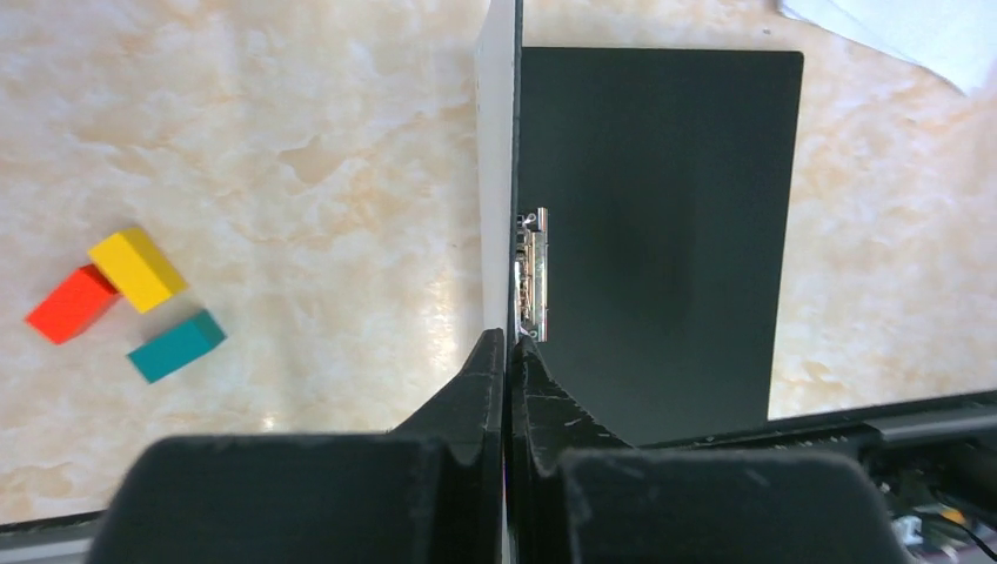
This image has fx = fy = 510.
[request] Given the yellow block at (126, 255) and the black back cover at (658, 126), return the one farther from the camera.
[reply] black back cover
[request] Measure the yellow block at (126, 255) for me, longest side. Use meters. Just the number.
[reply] 0.050
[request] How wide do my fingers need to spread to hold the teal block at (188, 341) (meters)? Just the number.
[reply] 0.025
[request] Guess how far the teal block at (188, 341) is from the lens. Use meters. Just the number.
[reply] 0.336
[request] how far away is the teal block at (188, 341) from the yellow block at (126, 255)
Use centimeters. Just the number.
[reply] 6.6
